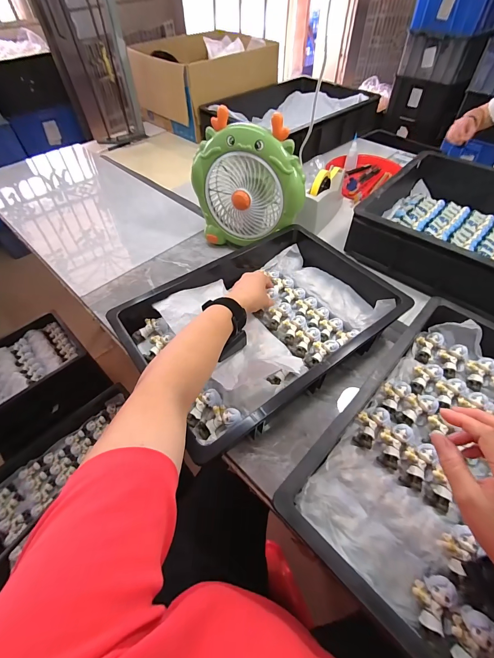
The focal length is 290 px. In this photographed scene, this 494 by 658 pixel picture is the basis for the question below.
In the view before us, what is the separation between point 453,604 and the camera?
0.970ft

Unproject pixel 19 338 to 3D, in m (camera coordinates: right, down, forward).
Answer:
(-1.037, 0.042, 1.336)

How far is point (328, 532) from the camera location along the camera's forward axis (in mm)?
359

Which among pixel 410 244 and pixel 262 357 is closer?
pixel 262 357

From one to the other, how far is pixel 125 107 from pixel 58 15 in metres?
0.856

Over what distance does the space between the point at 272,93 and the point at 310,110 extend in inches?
6.89

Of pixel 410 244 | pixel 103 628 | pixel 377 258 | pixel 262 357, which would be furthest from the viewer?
pixel 377 258

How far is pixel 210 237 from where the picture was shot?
2.391ft

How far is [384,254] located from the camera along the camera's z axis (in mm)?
656

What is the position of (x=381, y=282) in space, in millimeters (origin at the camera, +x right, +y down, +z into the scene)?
(252, -88, 550)

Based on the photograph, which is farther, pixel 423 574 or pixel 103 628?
pixel 423 574

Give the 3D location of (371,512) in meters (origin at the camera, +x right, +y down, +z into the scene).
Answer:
(0.156, 0.232, 0.368)

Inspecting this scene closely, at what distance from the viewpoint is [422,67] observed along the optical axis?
1.673 m

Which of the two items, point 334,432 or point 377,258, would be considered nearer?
point 334,432

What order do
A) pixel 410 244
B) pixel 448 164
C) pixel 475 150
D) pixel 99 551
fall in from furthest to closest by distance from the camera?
pixel 475 150
pixel 448 164
pixel 410 244
pixel 99 551

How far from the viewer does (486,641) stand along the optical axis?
0.276 m

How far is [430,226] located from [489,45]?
1.486 metres

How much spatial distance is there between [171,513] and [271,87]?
1533 mm

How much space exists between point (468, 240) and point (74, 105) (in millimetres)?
2190

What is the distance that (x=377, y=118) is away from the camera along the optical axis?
6.748 feet

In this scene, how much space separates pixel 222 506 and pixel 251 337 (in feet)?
1.129

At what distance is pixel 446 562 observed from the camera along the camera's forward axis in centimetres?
33.4

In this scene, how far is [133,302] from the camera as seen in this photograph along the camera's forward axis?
0.515 meters
